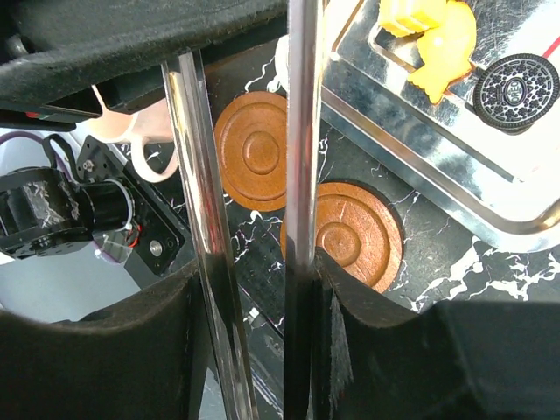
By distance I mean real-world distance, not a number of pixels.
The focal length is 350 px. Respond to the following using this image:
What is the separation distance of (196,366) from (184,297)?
25mm

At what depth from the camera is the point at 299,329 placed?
10.4 cm

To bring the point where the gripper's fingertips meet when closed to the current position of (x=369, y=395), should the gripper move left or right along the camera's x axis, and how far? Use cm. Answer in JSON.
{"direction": "right", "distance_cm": 2.4}

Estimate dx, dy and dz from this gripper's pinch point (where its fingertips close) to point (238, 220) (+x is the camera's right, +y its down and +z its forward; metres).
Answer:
(-0.035, -0.010, 0.206)

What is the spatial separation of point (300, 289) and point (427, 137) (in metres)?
0.204

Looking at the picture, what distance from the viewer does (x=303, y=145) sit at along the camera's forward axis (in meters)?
0.090

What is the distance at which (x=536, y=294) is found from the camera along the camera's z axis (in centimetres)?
24.1

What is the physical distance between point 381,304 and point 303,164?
0.040m

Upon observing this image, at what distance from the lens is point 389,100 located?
0.870ft

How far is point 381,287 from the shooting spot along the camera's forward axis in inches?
11.17

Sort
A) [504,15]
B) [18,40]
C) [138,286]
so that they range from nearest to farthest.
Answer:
[18,40]
[504,15]
[138,286]

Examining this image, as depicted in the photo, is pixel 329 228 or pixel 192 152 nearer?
pixel 192 152

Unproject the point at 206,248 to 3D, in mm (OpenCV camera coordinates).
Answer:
(-22, 10, 101)

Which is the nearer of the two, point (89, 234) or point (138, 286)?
point (89, 234)

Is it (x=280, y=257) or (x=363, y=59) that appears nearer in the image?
(x=363, y=59)

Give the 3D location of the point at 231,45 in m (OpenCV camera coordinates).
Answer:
(-0.017, -0.059, 0.119)

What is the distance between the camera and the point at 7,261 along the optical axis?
1.069ft

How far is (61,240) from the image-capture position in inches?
12.73

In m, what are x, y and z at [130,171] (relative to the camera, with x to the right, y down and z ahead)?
(-0.186, -0.053, 0.427)

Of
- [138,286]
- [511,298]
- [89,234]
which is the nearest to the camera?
[511,298]

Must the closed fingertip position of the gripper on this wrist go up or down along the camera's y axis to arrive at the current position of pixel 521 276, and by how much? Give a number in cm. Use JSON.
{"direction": "down", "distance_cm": 2.8}

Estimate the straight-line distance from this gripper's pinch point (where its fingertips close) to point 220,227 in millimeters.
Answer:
51

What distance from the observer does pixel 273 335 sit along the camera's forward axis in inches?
14.25

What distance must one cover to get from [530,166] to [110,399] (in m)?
0.271

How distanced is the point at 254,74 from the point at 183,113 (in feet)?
0.819

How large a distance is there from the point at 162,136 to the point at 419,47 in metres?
0.229

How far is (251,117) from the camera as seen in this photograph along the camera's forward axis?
0.315m
